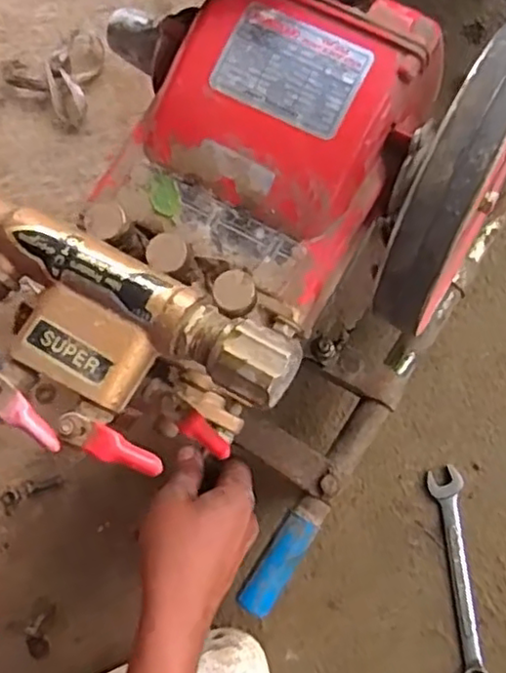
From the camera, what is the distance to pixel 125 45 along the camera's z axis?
44.0cm

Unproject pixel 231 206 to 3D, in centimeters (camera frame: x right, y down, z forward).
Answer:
(-1.1, -7.5, 38.3)

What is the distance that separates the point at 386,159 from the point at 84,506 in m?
0.406

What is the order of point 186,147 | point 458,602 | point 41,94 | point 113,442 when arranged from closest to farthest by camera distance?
point 113,442 → point 186,147 → point 458,602 → point 41,94

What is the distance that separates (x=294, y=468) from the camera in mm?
483

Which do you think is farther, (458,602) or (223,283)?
(458,602)

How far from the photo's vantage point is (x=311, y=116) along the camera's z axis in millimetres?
364

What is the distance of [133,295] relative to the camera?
0.301 meters

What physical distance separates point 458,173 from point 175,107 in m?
0.176

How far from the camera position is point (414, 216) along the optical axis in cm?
31.4

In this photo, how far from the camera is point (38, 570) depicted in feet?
1.912

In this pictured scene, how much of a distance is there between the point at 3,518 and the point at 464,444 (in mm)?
411

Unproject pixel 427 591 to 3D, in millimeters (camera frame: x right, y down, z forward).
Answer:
(147, 215, 528)

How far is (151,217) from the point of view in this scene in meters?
0.389

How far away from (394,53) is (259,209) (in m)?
0.113

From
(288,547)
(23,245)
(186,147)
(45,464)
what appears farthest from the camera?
(45,464)

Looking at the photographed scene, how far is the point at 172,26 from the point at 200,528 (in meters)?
0.316

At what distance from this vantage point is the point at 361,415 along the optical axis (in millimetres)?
491

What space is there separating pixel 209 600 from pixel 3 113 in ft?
1.740

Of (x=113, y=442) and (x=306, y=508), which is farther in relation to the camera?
(x=306, y=508)

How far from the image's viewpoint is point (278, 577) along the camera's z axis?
18.72 inches

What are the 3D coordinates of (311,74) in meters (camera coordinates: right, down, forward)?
(0.033, -0.146, 0.366)

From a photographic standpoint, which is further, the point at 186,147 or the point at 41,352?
the point at 186,147
